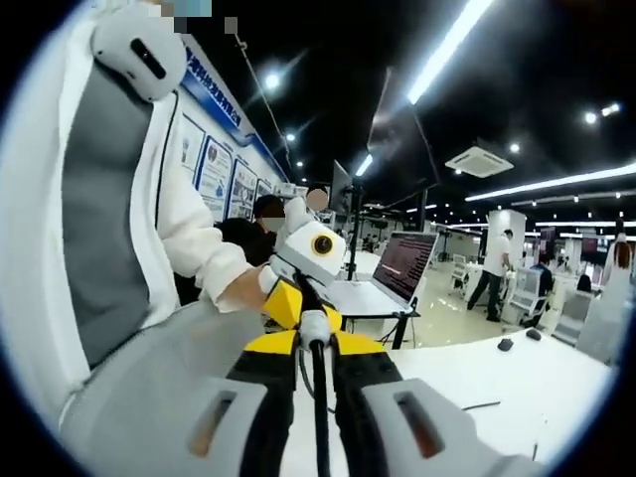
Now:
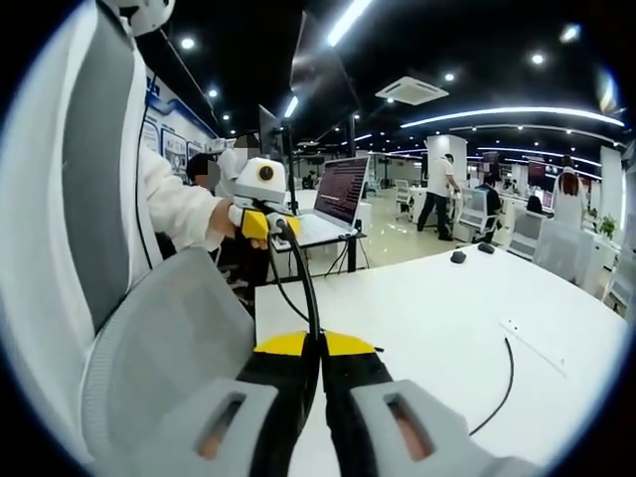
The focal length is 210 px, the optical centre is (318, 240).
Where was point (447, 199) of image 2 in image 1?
[501, 278]
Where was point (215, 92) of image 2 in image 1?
[292, 137]
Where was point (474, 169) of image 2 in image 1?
[530, 246]
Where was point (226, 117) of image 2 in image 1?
[299, 164]
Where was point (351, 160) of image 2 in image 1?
[419, 235]
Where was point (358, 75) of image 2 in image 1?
[433, 142]
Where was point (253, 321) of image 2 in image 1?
hidden
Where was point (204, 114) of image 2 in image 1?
[279, 156]
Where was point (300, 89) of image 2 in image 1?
[377, 150]
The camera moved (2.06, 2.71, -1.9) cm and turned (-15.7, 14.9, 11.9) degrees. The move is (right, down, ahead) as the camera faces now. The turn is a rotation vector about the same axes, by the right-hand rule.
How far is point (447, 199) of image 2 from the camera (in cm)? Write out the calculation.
Match in image 1: (501, 278)
Lens distortion: too large to triangulate
Depth ~ 316.8 cm
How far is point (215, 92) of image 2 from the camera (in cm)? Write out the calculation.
Match in image 1: (292, 137)
Lens distortion: too large to triangulate
Depth ~ 267.2 cm
